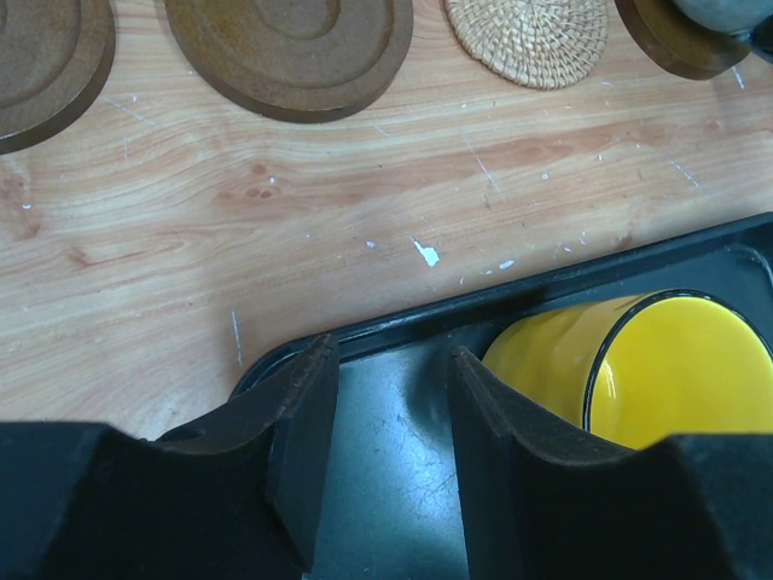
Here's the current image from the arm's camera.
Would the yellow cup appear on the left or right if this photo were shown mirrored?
Left

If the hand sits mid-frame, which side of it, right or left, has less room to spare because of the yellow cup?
Right

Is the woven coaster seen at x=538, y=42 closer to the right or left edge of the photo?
Right

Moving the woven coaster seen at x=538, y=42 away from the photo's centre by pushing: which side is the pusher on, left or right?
Left

